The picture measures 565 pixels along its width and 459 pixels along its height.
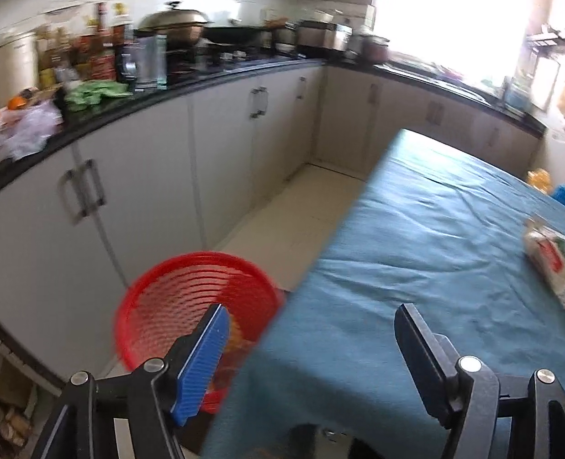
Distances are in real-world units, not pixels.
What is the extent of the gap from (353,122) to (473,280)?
63.39 inches

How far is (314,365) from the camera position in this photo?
0.20 m

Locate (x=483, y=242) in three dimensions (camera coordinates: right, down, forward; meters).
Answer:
(0.296, 0.019, 0.339)

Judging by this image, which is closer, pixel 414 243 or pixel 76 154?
pixel 414 243

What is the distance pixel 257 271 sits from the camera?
361 millimetres

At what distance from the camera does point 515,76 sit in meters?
1.23

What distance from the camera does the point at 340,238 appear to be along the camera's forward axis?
320mm

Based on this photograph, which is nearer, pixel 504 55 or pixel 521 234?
pixel 521 234

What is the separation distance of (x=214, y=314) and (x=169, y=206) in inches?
33.77

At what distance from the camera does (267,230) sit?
55.79 inches

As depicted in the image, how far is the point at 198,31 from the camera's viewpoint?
0.86 meters

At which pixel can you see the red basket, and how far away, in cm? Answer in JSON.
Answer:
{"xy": [168, 290], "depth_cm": 37.3}

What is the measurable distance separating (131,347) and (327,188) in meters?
1.61

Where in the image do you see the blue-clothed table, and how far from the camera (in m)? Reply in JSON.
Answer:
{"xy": [405, 276], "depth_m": 0.280}

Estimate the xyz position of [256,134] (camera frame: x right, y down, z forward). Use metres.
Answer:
(-0.124, -0.424, 1.200)

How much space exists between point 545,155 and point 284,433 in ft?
5.78

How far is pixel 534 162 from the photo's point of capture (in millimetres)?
1140

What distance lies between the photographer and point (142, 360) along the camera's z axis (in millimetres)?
288

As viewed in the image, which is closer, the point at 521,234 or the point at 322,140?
the point at 521,234
